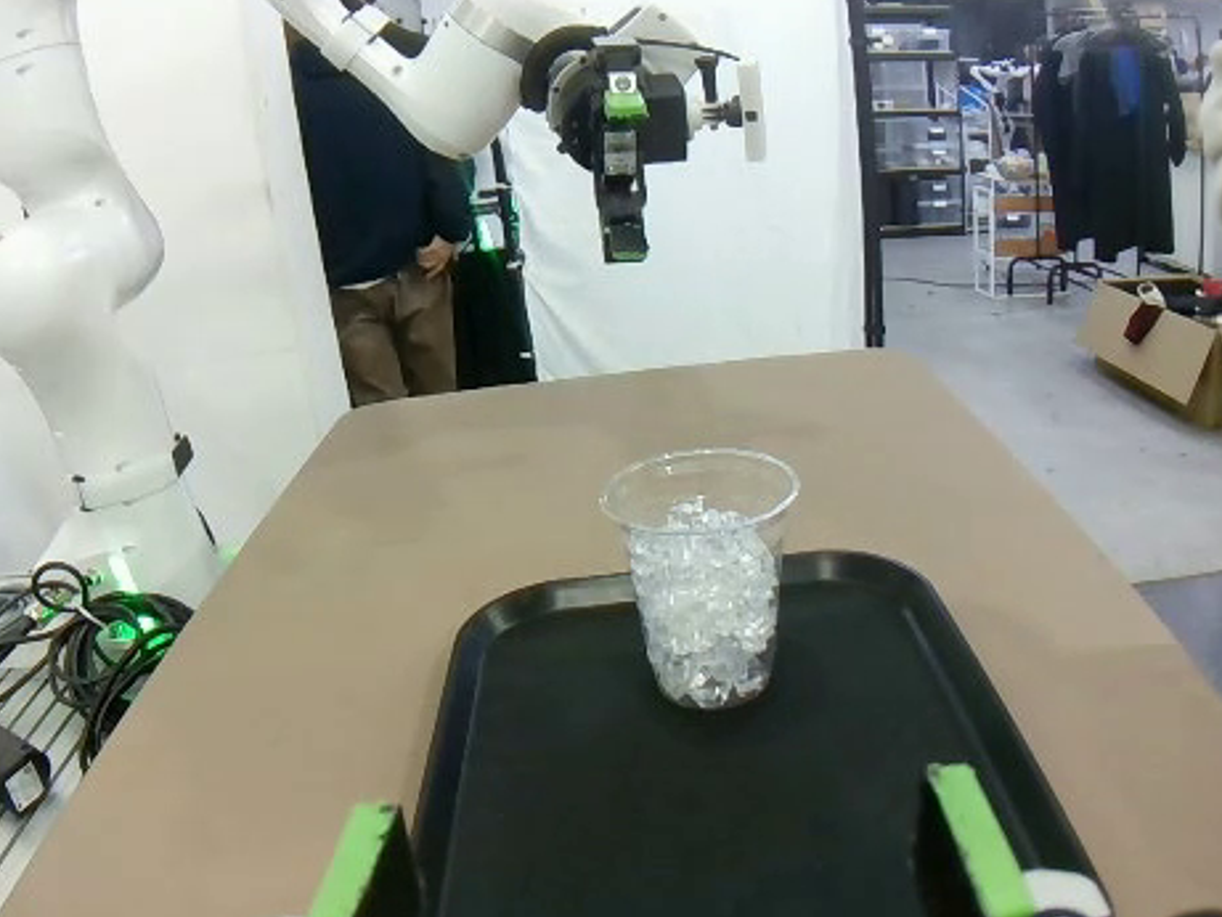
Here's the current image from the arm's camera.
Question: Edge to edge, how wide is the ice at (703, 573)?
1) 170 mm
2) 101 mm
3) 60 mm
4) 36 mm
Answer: 3)

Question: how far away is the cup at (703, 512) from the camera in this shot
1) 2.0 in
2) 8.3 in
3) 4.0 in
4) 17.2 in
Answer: 4)

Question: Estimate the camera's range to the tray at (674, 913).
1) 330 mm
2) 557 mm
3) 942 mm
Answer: 1)

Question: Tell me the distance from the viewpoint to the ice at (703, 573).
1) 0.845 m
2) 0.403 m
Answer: 2)

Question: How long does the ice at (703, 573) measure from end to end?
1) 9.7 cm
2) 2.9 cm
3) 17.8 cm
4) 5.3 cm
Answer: 1)

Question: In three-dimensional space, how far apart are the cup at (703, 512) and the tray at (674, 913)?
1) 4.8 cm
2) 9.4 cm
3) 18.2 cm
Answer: 3)

